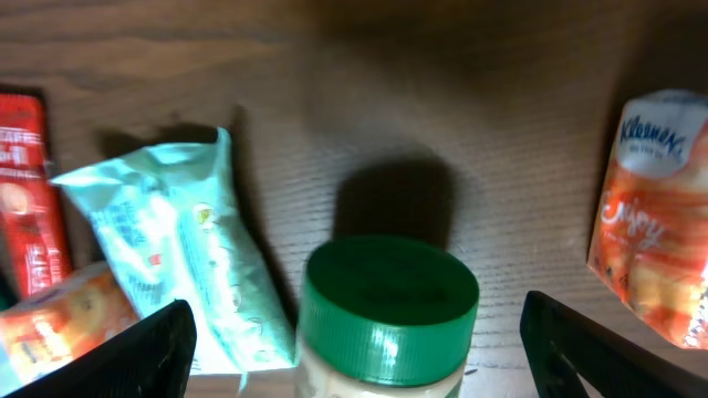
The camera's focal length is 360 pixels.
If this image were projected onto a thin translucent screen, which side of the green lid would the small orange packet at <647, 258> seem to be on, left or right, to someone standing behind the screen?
left
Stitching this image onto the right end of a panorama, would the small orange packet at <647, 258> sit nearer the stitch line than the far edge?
no
